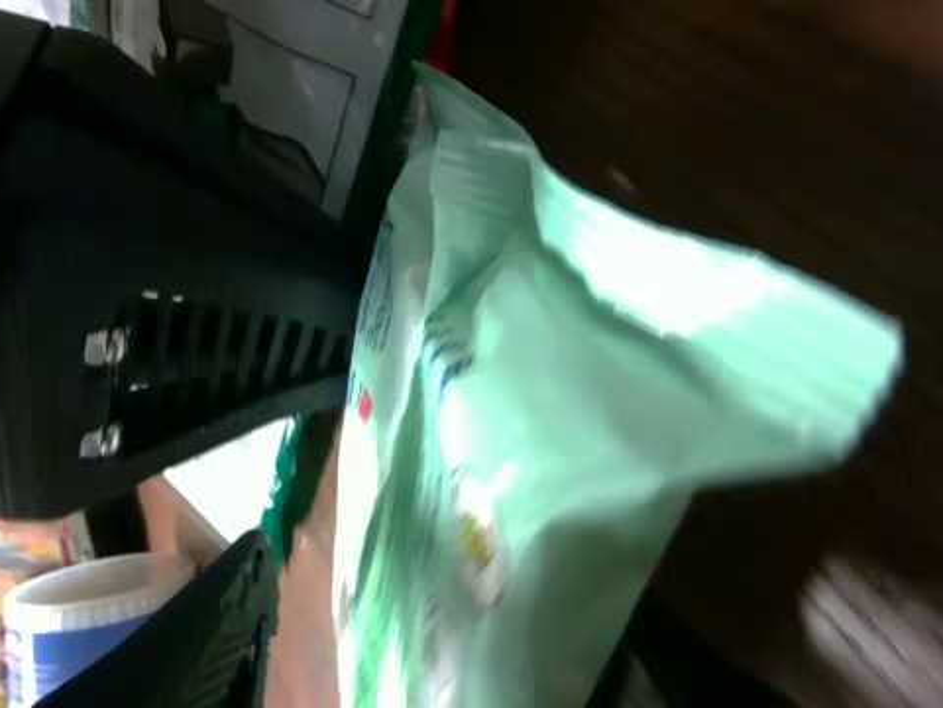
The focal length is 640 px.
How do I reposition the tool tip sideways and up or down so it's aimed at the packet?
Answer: right 2.5 cm / up 3.7 cm
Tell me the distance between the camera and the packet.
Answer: ~7.8 cm
